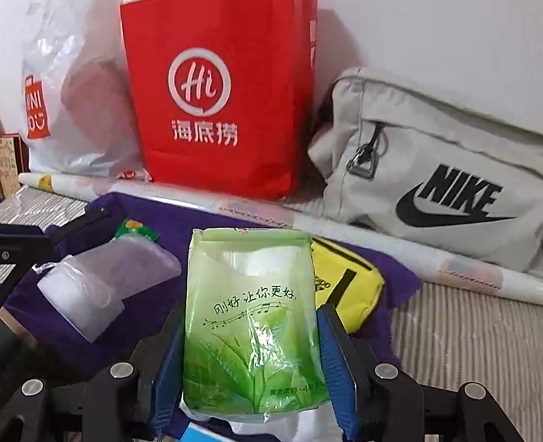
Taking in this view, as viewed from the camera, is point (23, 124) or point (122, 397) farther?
point (23, 124)

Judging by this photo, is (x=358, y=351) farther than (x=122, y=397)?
Yes

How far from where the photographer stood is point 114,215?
34.6cm

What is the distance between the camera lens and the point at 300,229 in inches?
12.32

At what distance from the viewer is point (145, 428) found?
0.06 meters

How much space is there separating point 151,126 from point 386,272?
35.0 centimetres

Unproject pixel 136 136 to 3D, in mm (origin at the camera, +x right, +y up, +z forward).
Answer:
(-208, 132, 436)

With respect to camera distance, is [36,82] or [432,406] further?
[36,82]

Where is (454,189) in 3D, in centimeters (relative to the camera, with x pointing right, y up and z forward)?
(19.1, 3.4, 28.2)

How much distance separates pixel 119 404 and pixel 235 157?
0.34 metres

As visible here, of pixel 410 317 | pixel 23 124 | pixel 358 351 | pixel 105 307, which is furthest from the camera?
pixel 23 124

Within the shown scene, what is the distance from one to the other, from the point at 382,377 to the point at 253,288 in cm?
5.6

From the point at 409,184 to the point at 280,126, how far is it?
0.16 m

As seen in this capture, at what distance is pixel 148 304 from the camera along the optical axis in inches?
10.61

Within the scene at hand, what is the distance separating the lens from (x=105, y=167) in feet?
1.35

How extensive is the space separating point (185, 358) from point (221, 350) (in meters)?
0.01

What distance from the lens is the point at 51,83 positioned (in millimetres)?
322

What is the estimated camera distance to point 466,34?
30.4cm

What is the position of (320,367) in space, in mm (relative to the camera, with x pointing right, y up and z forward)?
(17, -50, 98)

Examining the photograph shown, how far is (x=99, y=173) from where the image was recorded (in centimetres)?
41.2

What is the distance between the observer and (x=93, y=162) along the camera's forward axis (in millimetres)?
402

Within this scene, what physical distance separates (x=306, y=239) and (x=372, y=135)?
0.766 feet

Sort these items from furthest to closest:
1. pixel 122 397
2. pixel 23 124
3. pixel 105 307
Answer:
pixel 23 124, pixel 105 307, pixel 122 397
